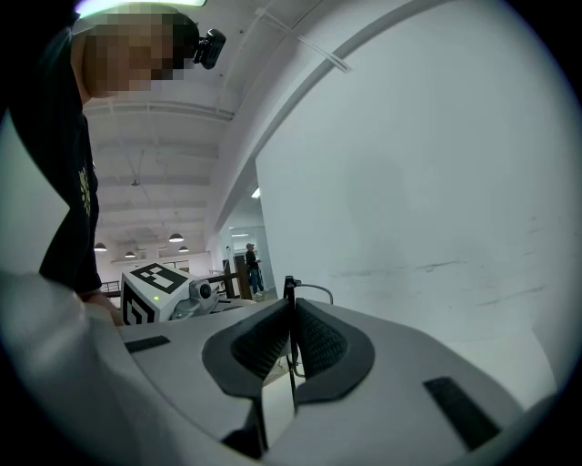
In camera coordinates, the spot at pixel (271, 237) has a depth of 41 in.
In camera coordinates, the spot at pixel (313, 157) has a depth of 27 in.
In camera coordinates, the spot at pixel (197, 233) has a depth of 209 in.
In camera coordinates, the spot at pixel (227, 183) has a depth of 76 in.
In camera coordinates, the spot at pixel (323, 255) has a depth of 26 in.
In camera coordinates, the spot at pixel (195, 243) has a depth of 210 in.
